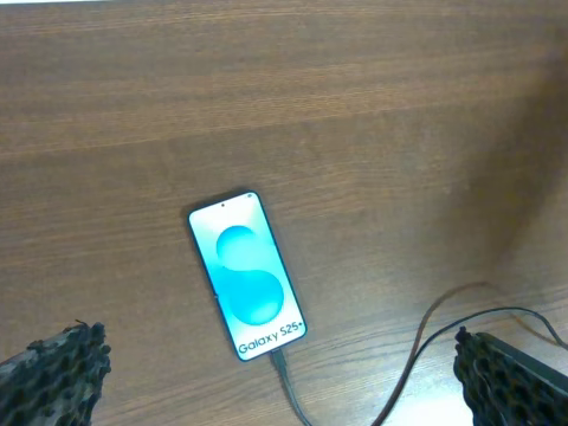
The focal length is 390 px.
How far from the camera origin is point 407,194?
441mm

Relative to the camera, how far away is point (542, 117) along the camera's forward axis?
49.3 cm

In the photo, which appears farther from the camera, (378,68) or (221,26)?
(378,68)

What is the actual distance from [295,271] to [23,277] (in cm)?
25.6

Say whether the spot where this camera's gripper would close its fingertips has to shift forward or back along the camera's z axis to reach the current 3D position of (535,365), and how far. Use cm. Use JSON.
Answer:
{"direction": "back", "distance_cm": 2.1}

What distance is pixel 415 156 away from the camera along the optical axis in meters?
0.448

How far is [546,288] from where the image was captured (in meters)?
0.469

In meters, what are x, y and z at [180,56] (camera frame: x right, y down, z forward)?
(-0.108, -0.163, 0.401)

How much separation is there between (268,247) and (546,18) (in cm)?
49.0

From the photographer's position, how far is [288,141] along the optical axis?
416 millimetres

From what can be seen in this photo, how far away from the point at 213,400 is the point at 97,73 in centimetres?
34.2

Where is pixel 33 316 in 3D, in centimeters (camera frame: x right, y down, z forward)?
(-22.8, 9.4, 35.0)

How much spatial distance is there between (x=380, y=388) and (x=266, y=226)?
0.215 m

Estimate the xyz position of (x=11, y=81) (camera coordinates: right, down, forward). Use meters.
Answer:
(-0.258, -0.125, 0.364)

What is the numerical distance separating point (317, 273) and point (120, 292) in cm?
19.7

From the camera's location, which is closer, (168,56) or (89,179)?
(89,179)

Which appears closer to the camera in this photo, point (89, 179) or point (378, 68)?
point (89, 179)

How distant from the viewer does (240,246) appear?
386 mm

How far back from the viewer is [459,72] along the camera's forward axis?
0.471 meters

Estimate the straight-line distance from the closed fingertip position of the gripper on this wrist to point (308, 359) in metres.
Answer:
0.327

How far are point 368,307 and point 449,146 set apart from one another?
21.5 centimetres

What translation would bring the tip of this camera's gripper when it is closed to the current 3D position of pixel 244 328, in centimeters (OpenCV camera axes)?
(-4.0, 8.0, 28.5)

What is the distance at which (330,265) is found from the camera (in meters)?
0.413

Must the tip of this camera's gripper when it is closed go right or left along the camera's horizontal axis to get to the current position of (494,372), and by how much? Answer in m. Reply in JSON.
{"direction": "right", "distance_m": 0.047}

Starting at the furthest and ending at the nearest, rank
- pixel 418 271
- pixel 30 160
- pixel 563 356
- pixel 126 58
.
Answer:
pixel 563 356 > pixel 418 271 > pixel 126 58 > pixel 30 160

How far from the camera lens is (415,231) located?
439 millimetres

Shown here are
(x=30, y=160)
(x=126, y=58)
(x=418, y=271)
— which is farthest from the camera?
(x=418, y=271)
